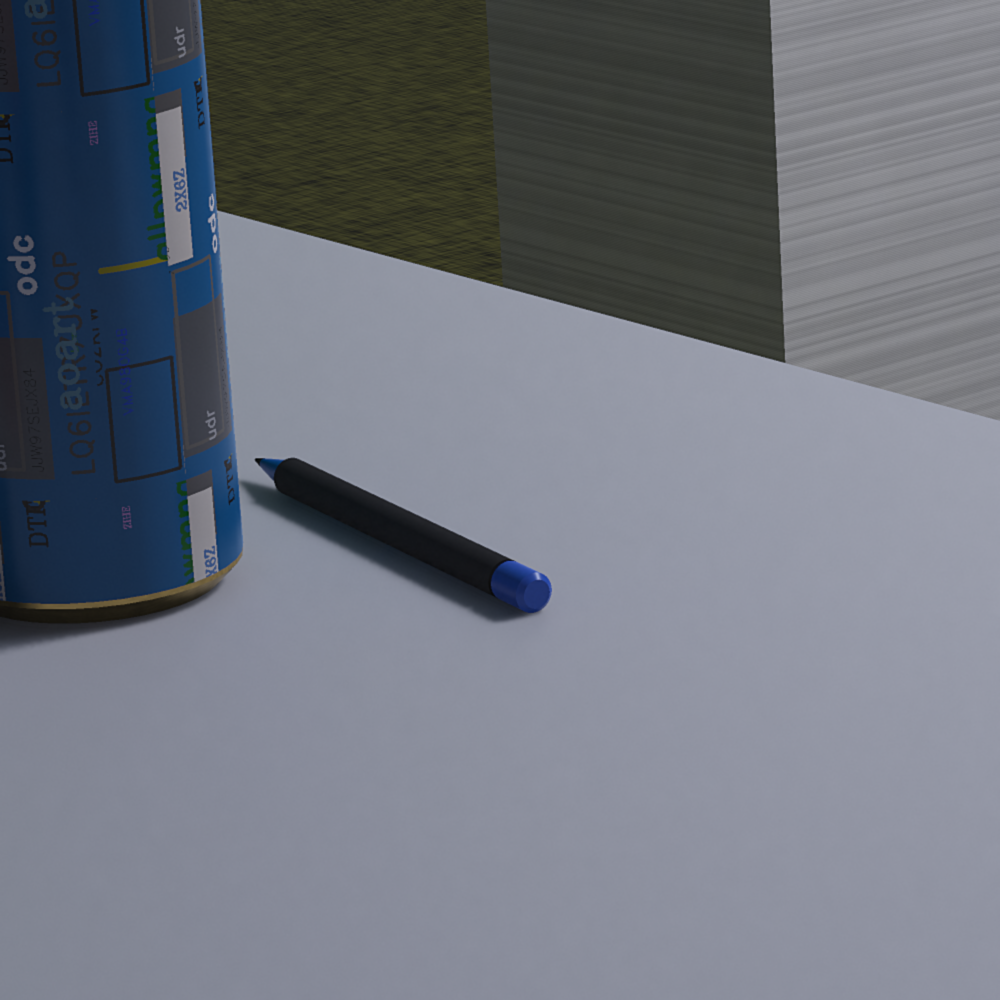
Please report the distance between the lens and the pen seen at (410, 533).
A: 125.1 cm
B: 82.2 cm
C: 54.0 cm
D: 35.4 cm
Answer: B
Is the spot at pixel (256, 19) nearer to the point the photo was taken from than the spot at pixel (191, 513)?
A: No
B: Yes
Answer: A
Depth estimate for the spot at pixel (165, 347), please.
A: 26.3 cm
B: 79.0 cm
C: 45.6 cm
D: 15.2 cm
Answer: B
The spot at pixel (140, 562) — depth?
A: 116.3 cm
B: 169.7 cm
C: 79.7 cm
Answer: C
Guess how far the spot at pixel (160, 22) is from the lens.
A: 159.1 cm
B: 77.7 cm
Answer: B
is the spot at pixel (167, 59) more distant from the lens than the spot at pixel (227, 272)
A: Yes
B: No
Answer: B
